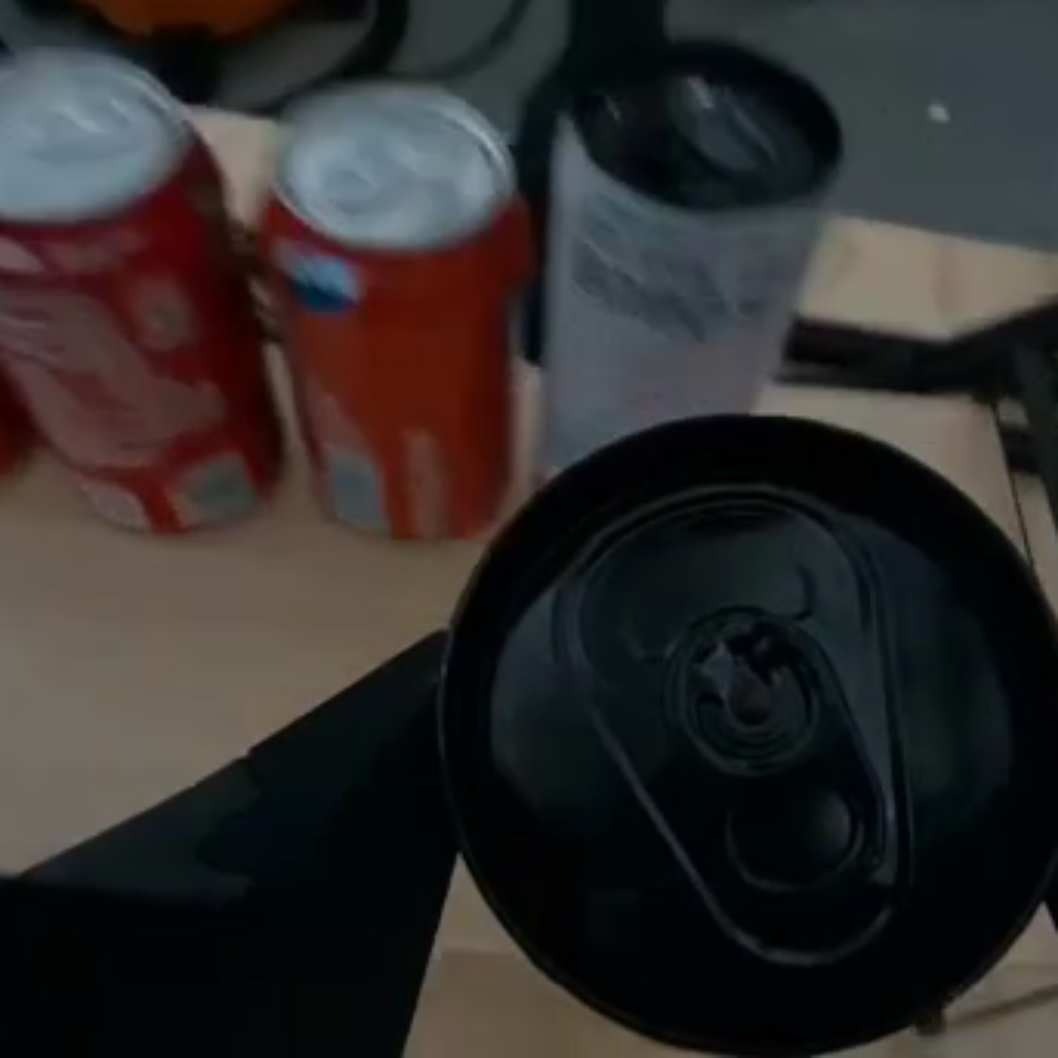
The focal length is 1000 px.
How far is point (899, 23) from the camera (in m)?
2.448
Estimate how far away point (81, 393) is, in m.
0.240
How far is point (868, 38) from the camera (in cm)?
238.5
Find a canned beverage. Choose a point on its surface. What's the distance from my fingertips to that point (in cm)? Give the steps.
Where the fingertips would meet: at (737, 686), depth ≈ 11.0 cm
Canned beverage: at (66, 168), depth ≈ 21.3 cm
Forward = object depth - fingertip depth = 21.3 - 11.0 = 10.3 cm
Right of the fingertips ≈ -13.4 cm
Down from the fingertips ≈ -9.3 cm
Distance = √(forward² + right² + down²) = √(10.3² + (-13.4)² + (-9.3)²) = 19.3 cm
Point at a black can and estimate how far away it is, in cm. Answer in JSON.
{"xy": [757, 701], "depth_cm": 8.9}
